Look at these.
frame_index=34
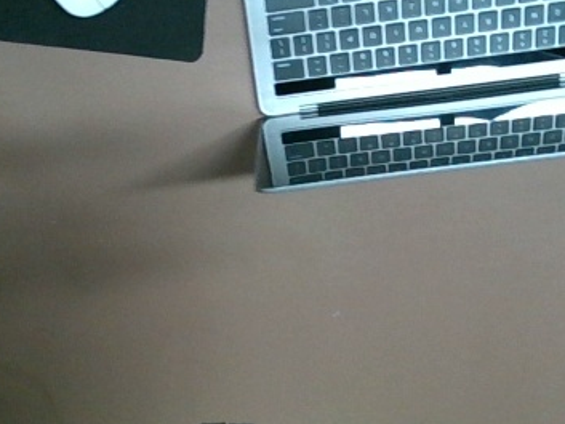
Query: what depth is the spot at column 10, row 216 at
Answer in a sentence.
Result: The camera sees the spot at column 10, row 216 at a depth of 0.557 m.
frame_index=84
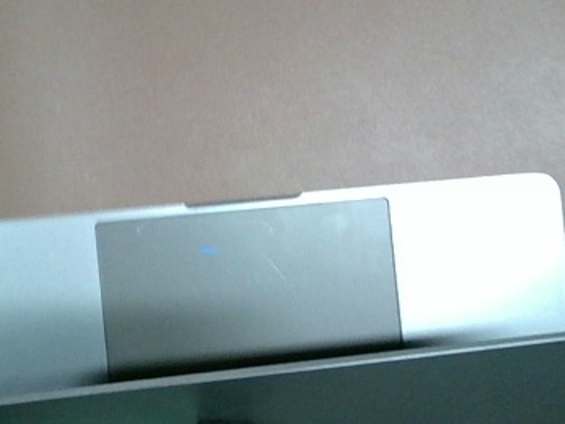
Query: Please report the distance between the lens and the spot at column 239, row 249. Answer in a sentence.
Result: The spot at column 239, row 249 has a depth from the camera of 0.286 m.
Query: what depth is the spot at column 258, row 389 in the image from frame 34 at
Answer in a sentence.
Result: From the lens, the spot at column 258, row 389 in the image from frame 34 is about 0.624 m away.
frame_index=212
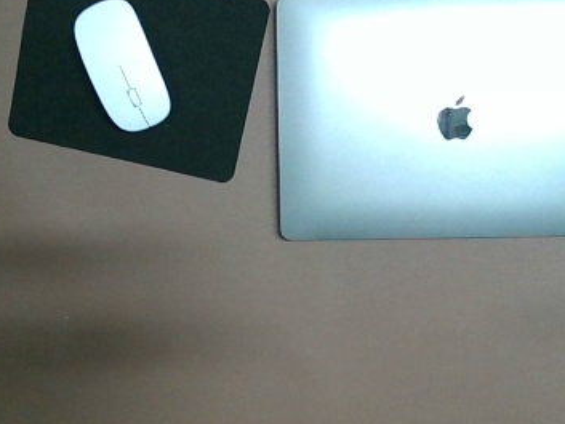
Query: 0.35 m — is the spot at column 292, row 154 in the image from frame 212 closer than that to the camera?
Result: no
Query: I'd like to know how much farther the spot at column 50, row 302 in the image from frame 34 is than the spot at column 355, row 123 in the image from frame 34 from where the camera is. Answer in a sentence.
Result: The distance from the camera to the spot at column 50, row 302 in the image from frame 34 exceeds that to the spot at column 355, row 123 in the image from frame 34 by 0.081 m.
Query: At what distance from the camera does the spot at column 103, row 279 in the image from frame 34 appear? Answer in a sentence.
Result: The spot at column 103, row 279 in the image from frame 34 lies at roughly 0.580 m from the camera.
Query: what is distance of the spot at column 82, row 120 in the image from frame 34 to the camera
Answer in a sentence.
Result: The scene depth at the spot at column 82, row 120 in the image from frame 34 is 0.530 m.
